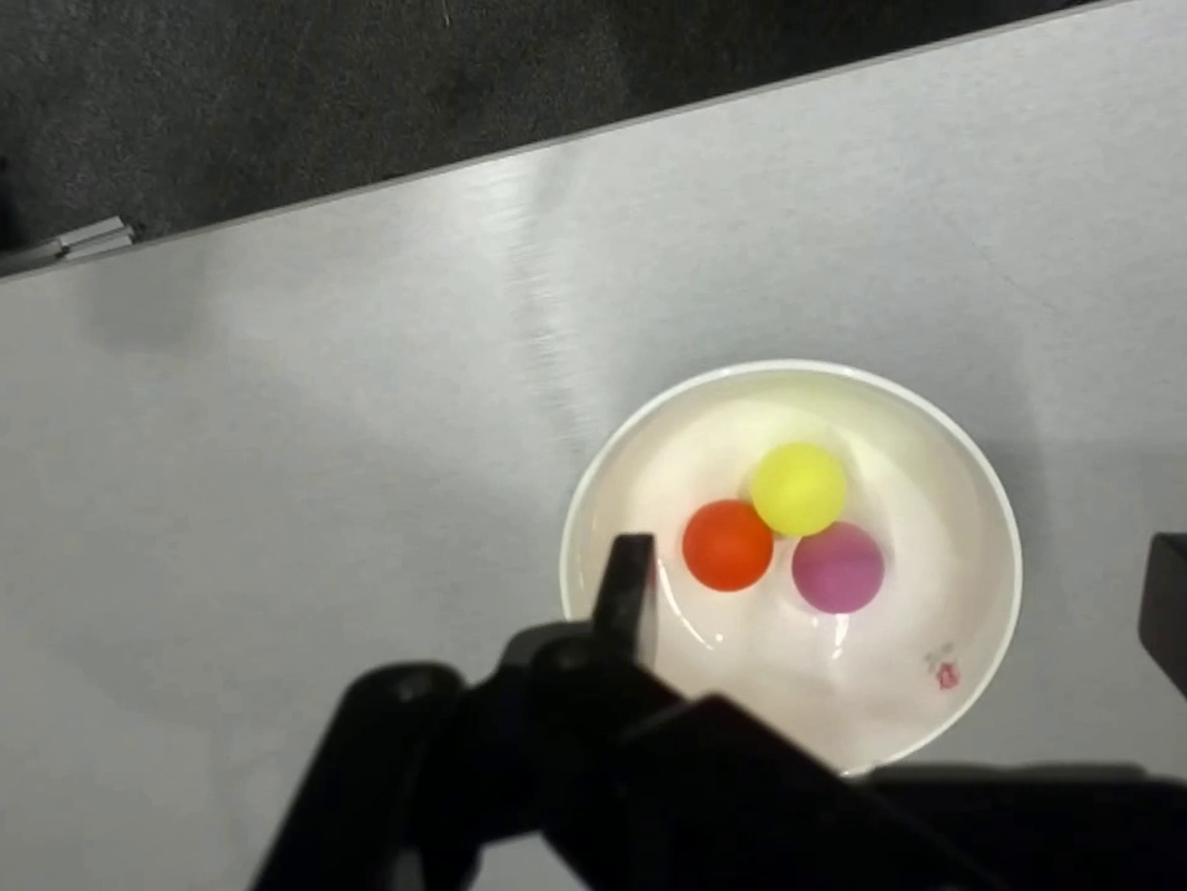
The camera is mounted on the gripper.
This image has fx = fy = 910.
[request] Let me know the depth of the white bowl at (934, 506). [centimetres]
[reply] 38.1 centimetres
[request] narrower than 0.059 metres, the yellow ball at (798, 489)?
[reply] yes
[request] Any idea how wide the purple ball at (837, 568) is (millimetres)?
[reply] 38 millimetres
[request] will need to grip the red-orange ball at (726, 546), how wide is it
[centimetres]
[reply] 3.8 centimetres
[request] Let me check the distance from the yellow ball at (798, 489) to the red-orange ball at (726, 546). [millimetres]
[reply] 38 millimetres
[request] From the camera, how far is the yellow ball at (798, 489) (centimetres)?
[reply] 36.5 centimetres
